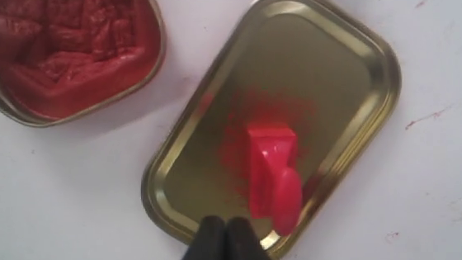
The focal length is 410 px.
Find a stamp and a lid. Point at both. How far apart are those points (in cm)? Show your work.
Stamp: pixel (272, 167), depth ≈ 16.4 cm
Lid: pixel (313, 64), depth ≈ 19.8 cm
Gap across the image ≈ 5.4 cm
Depth gap = 19.8 - 16.4 = 3.4 cm
Distance = √(gap across the image² + depth gap²) = √(5.4² + 3.4²) = 6.4 cm
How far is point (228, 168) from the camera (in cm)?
20.7
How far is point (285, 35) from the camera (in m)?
0.194
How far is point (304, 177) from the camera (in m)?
0.210
